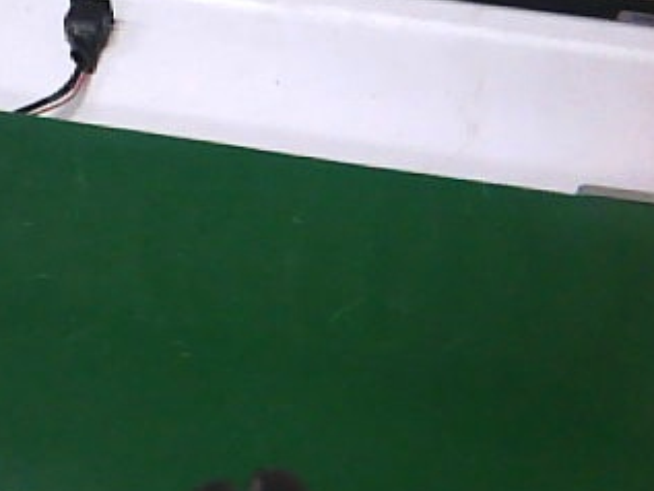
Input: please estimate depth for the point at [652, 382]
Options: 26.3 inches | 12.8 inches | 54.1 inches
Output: 12.8 inches
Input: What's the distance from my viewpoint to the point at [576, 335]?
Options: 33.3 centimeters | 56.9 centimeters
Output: 33.3 centimeters
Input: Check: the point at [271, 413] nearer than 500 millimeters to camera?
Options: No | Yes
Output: Yes
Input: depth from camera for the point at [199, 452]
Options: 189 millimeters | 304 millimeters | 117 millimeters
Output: 304 millimeters
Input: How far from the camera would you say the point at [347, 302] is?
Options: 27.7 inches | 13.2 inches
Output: 13.2 inches
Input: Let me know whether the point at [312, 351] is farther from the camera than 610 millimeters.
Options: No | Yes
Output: No
